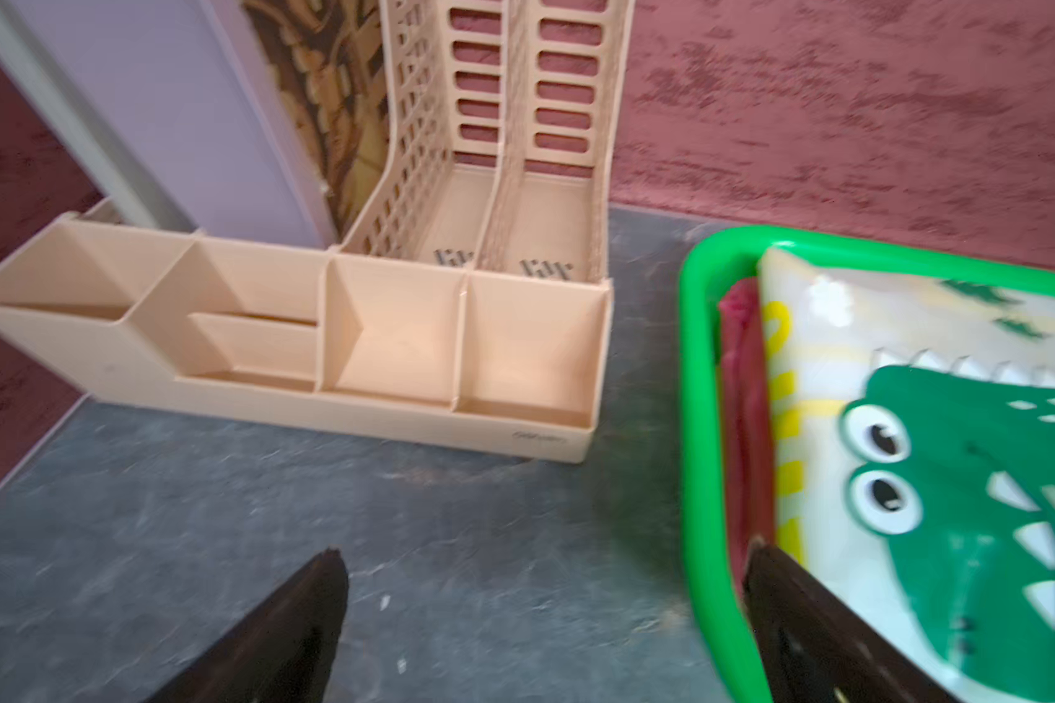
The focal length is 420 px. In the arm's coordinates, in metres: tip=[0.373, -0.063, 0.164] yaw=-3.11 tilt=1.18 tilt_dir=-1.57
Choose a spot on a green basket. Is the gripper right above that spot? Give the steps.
Green basket: pixel (722, 259)
Where the gripper would land: (524, 650)
Gap right in the picture ~ 0.119 m
Gap up in the picture ~ 0.187 m
Picture right, in the arm's axes = (cos(yaw), sin(yaw)) = (cos(-3.11), sin(-3.11)) = (-1.000, -0.032)
Picture up, in the arm's axes = (-sin(yaw), cos(yaw)) = (0.032, -1.000)
Move = gap right * picture right + gap up * picture up = 0.119 * (-1.000, -0.032) + 0.187 * (0.032, -1.000) = (-0.113, -0.191) m
Goal = tip + move = (0.373, -0.063) + (-0.113, -0.191) = (0.260, -0.254) m
Distance to move = sqrt((-0.113)**2 + (-0.191)**2) = 0.222 m
Lined up (within 0.02 m)? 0.222 >= 0.02, so no
